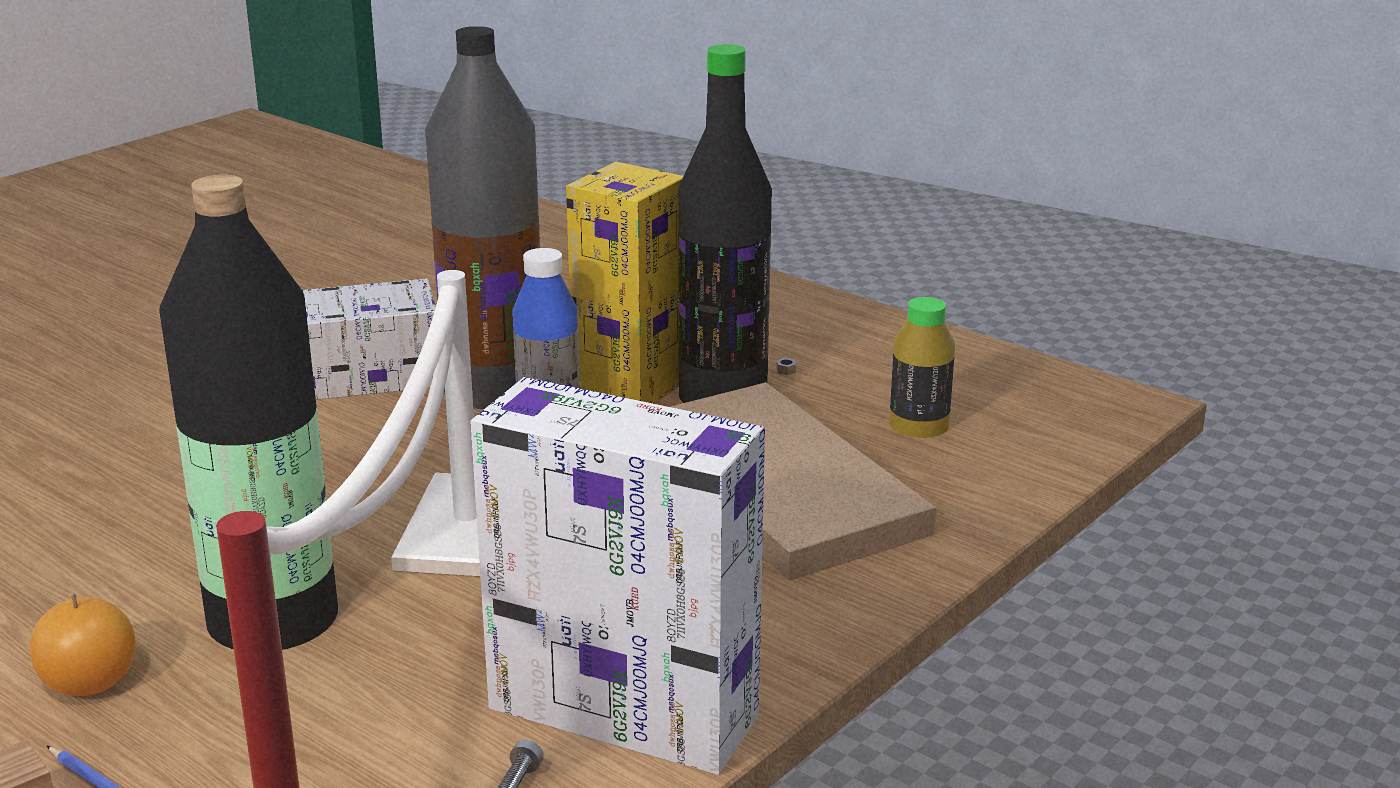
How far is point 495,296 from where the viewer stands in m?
1.413

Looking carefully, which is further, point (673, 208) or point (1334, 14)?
point (1334, 14)

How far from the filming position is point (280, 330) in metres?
1.057

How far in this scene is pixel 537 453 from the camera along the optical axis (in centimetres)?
98.6

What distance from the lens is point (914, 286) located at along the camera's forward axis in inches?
147.02

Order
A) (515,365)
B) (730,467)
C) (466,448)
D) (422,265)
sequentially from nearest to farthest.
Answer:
(730,467)
(466,448)
(515,365)
(422,265)

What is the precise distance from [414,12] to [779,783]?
128.34 inches

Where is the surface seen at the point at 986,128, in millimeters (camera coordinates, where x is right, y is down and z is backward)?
(692, -641, -4181)

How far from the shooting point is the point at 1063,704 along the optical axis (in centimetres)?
240.7

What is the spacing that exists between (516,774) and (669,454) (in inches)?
8.48

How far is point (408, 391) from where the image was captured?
1098 mm

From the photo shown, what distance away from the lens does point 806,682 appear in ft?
3.656

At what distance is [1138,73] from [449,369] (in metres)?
3.053

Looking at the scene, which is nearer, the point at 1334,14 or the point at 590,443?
the point at 590,443

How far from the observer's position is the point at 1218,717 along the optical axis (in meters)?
2.382

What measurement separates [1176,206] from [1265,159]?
0.768 ft

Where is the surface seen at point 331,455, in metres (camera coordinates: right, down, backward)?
(-0.295, 0.049, -1.385)
